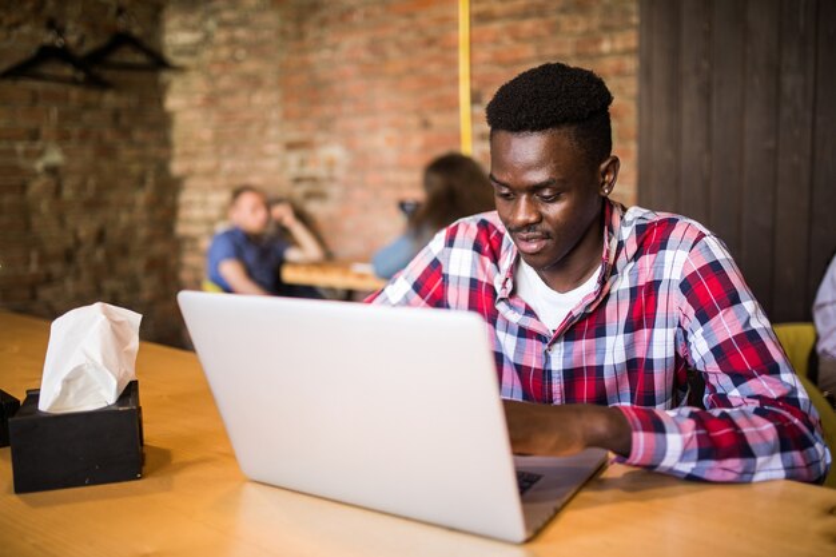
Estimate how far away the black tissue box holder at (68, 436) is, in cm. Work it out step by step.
Opposite edges: (9, 436), (143, 436)
Actual span ≈ 18.4 cm
Span in pixels = 143 - 9 = 134 px
Focal length ≈ 800 px
Distance = focal length × actual span / span in pixels = 800 × 18.4 / 134 = 109.9 cm
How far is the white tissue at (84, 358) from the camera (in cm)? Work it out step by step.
Opposite edges: (90, 304), (90, 410)
Actual span ≈ 15.0 cm
Span in pixels = 410 - 304 = 106 px
Distance = focal length × actual span / span in pixels = 800 × 15.0 / 106 = 113.2 cm
